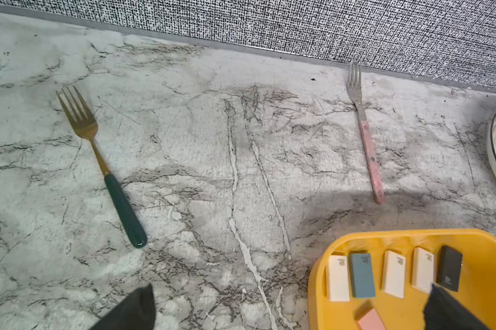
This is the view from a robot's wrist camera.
Input: Tell me whether the dark eraser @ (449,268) is left or right of the pink-handled fork @ (353,81) in the image.
Output: right
Input: Tell me: right or left, which direction moves the gripper away from the green-handled fork @ (78,110)?
Output: right
Input: In the image, should the dark eraser move up or down to reach the pink-handled fork @ (353,81)?
Output: up
Input: Toward the dark eraser, does the green-handled fork @ (78,110) need to move up or down in the image?
Output: down
